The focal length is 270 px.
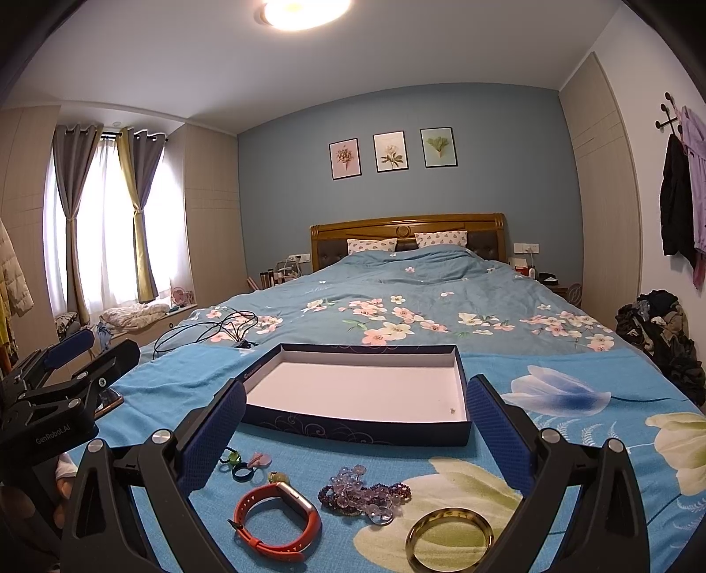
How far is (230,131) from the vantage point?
8.033ft

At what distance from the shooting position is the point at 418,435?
0.231 m

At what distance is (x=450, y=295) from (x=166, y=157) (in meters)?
2.992

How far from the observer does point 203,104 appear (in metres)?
1.713

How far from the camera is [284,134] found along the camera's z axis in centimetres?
245.3

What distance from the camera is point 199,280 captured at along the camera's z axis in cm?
235.3

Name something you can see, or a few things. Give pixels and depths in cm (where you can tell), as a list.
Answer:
- blue blanket (584, 427)
- open box (358, 392): 34.6 cm

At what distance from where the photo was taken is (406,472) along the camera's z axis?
0.204 m

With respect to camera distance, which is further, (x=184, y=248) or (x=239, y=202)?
(x=239, y=202)

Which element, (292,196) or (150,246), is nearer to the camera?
(150,246)

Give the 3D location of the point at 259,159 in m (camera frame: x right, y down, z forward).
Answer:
(-1.075, -1.650, 2.618)

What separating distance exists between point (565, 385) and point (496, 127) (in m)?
2.514

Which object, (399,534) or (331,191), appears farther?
(331,191)

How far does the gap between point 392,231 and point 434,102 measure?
1.358 metres

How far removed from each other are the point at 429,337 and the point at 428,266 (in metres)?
1.263

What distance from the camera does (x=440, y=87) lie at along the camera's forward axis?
1854mm

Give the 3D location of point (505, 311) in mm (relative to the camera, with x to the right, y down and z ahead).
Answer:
(551, 24, 883)

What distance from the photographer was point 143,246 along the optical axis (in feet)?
6.352
